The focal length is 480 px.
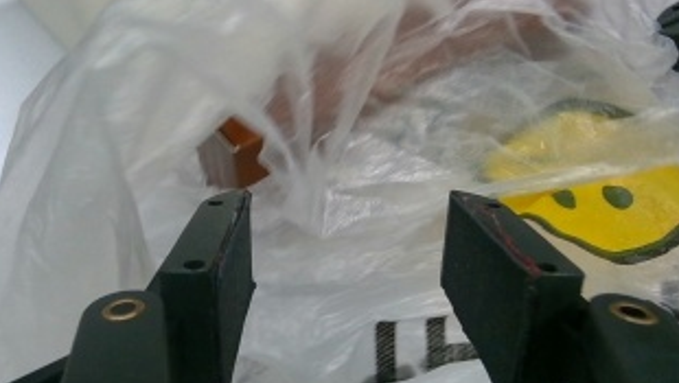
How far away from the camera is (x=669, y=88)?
22.9 cm

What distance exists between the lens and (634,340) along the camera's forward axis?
63 millimetres

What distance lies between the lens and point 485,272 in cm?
8.6

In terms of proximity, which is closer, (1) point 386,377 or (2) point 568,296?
(2) point 568,296

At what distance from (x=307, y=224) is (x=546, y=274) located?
0.130 metres

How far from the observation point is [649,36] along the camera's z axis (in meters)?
0.225

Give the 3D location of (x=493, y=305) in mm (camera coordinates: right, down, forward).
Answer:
(26, 20, 83)

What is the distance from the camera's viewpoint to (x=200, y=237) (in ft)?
0.270

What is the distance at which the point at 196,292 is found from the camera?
2.80 inches

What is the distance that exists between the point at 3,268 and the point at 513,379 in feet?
0.630

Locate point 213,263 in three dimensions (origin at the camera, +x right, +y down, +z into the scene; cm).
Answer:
(-2.0, 1.1, 7.3)

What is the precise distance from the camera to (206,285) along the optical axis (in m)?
0.071

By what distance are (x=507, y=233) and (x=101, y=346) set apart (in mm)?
67

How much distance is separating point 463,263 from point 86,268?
0.148m

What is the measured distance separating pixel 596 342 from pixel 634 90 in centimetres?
21.0

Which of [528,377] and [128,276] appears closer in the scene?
[528,377]

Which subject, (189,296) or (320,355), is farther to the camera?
(320,355)

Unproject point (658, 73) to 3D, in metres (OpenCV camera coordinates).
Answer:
(0.144, -0.054, 0.227)

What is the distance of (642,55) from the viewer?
22.7cm

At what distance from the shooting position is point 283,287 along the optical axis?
17.8cm

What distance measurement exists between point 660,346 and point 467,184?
0.156 metres
